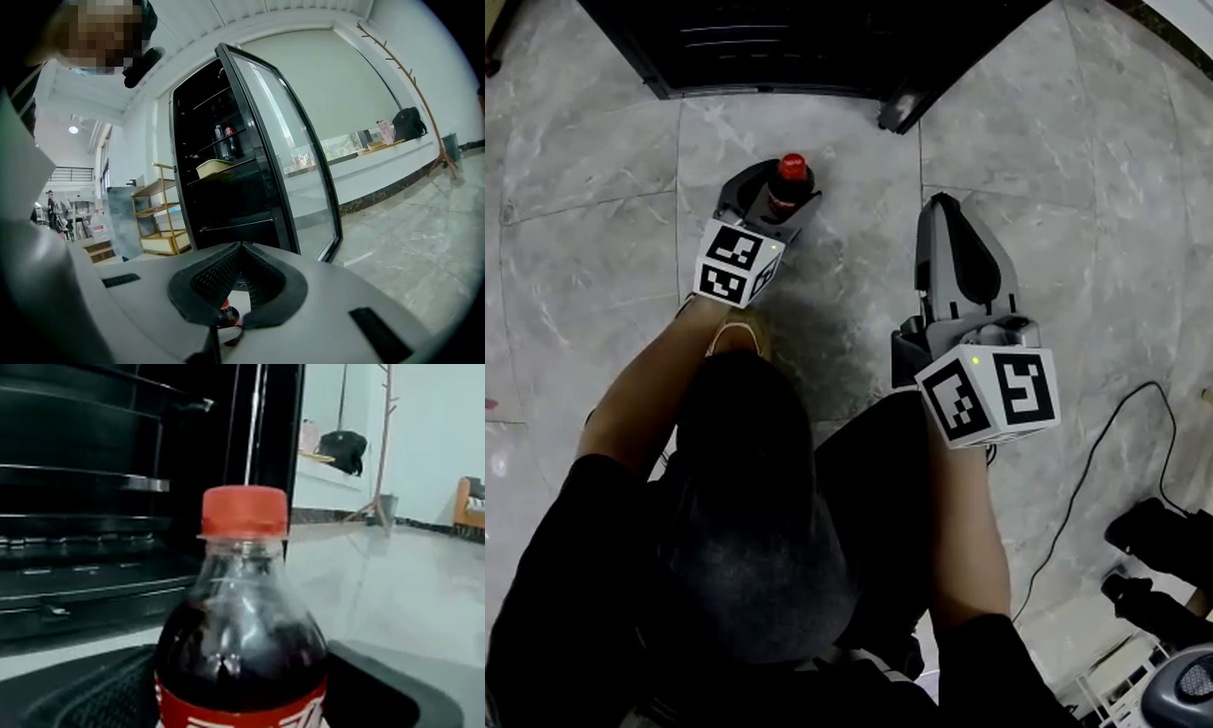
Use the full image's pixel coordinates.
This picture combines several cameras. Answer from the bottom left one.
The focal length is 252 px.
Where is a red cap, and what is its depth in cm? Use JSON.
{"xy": [247, 510], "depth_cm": 10.3}
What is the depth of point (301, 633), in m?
0.096
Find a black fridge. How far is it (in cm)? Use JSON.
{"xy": [44, 400], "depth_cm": 27.7}
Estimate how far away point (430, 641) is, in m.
0.284
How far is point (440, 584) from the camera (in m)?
0.555
